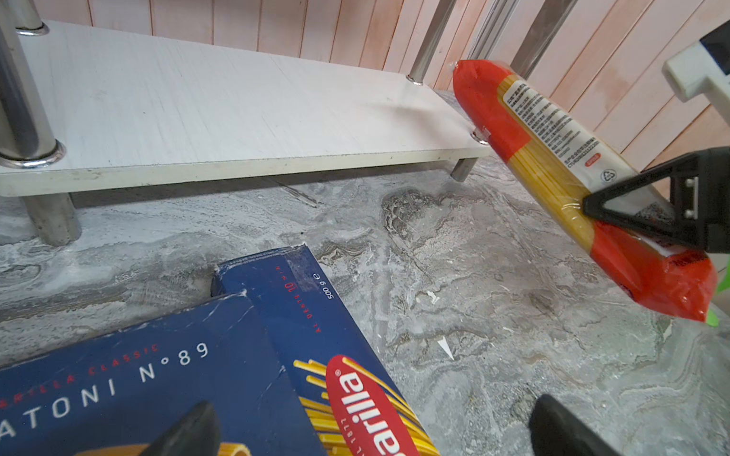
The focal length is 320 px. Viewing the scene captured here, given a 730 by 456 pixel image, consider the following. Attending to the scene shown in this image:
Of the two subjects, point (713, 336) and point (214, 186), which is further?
point (713, 336)

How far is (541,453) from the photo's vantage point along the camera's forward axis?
0.285ft

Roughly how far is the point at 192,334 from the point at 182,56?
0.288 metres

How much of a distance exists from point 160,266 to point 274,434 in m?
0.163

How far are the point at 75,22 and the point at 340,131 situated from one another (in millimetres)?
371

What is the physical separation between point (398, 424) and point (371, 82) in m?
0.411

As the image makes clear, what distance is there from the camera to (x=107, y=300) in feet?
0.695

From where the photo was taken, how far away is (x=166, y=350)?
0.468ft

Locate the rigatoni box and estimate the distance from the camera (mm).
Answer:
(73, 407), 120 mm

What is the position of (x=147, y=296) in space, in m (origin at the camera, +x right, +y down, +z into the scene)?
(-0.148, 0.044, 0.222)

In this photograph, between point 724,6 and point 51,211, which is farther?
point 724,6

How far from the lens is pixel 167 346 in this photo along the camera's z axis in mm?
144

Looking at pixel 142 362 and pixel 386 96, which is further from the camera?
pixel 386 96

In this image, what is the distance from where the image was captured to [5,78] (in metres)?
0.159

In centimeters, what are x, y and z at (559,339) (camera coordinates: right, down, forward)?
(20.5, 11.0, 32.9)

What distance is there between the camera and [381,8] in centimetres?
61.6

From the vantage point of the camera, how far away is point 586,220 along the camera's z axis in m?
0.274

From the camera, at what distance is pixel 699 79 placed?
22.0cm
